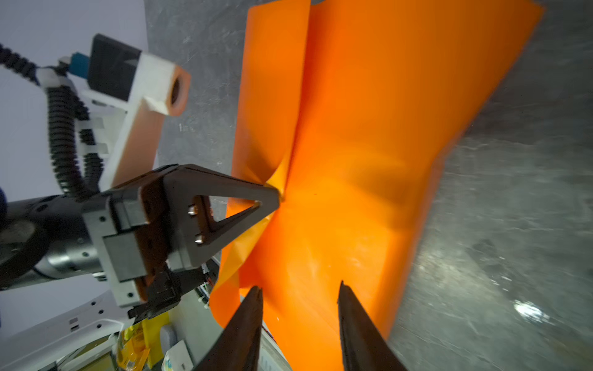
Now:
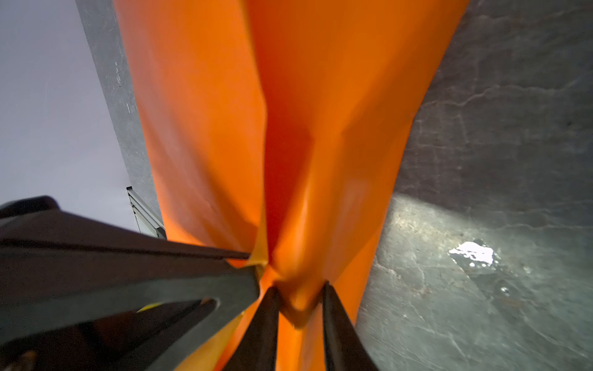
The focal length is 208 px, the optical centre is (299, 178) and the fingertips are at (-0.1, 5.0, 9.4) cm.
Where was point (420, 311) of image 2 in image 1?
[443, 299]
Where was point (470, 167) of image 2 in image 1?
[480, 189]
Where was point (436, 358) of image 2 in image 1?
[455, 339]
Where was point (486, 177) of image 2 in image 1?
[491, 196]
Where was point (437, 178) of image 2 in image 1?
[457, 196]
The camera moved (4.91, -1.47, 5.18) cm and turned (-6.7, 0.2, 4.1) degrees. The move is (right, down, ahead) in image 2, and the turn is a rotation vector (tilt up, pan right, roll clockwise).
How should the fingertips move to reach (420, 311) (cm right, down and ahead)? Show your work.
Same point in image 1: (443, 299)
Lens distortion: small
Corrected for the turn = (443, 299) rotated by (6.7, -0.2, -4.1) degrees = (441, 258)
Parallax in y = 258 − 311 = -53 px
Pixels from centre = 258 − 178 = 80 px
Depth = (focal length × move down − pixels from centre × move ahead) ÷ parallax = (208 × (-1.47) − 80 × 5.18) ÷ (-53) = (-305.76 − 414.4) ÷ (-53) = -720.16 ÷ (-53) = 13.6 cm
Right of the camera ≈ 7.9 cm
Down from the camera ≈ 8.2 cm
Offset = (right, down, depth) − fingertips = (7.9, 8.2, 13.6) − (-0.1, 5.0, 9.4) = (8.0, 3.2, 4.2) cm
Between the fingers? no
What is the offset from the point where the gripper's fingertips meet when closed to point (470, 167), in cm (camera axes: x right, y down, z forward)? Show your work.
Same point in image 1: (480, 189)
Lens distortion: small, but non-square pixels can throw off triangulation
Depth by eye ≈ 9.7 cm
Right of the camera = (x − centre x) × depth ÷ focal length = (470 − 299) × 9.7 ÷ 208 = 8.0 cm
Down from the camera = (y − centre y) × depth ÷ focal length = (167 − 178) × 9.7 ÷ 208 = -0.5 cm
Offset = (right, down, depth) − fingertips = (8.0, -0.5, 9.7) − (-0.1, 5.0, 9.4) = (8.1, -5.5, 0.3) cm
Between the fingers? no
